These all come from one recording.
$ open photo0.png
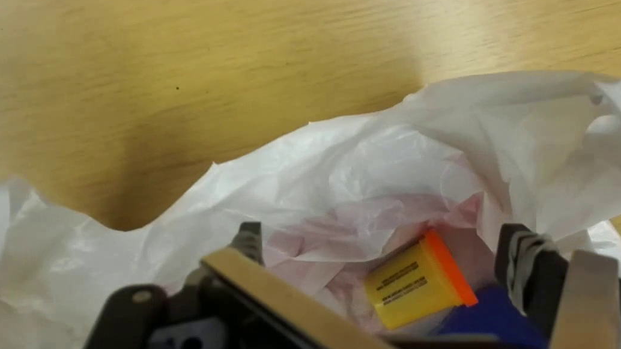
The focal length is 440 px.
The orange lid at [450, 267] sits 25 cm from the camera.
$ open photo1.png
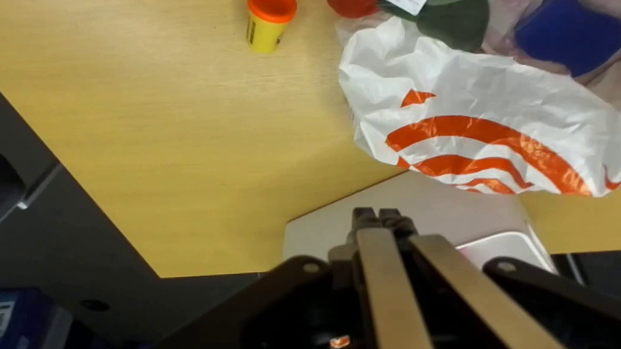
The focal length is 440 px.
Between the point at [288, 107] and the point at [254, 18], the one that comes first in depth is the point at [254, 18].
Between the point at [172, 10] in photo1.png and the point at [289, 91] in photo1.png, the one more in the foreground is the point at [172, 10] in photo1.png.
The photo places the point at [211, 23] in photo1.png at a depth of 50 cm.
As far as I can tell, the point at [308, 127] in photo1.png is 63 cm from the camera.
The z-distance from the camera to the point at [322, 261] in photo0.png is 26 cm.
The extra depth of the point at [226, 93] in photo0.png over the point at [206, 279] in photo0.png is 14 cm.
